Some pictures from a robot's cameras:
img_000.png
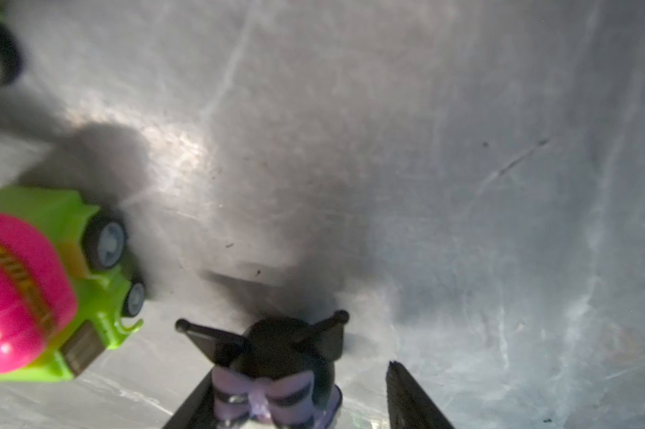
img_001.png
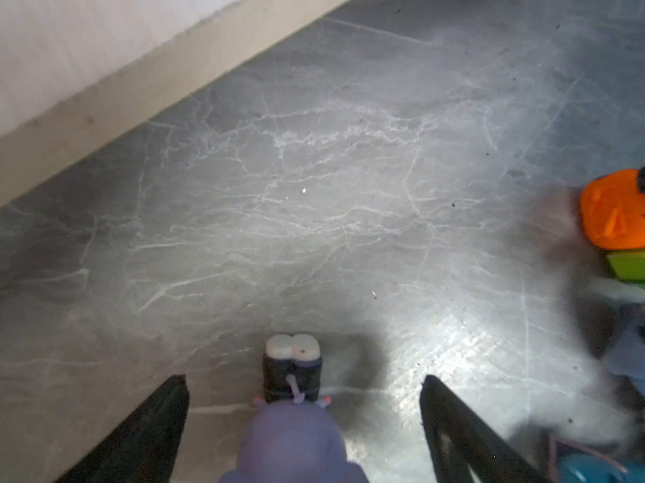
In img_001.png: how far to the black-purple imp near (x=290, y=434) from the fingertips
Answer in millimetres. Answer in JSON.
{"answer_mm": 13}

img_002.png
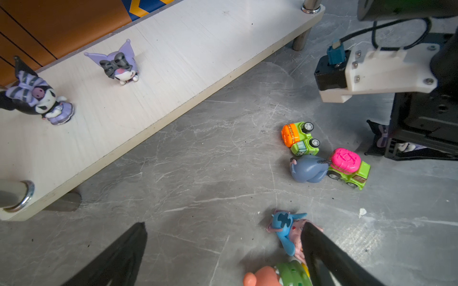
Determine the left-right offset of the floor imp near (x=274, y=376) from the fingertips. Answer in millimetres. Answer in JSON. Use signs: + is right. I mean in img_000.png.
{"right_mm": -9}

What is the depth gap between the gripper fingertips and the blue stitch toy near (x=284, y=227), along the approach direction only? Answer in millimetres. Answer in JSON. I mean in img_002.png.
{"answer_mm": 55}

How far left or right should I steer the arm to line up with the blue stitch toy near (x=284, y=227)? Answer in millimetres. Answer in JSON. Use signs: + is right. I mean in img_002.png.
{"right_mm": 69}

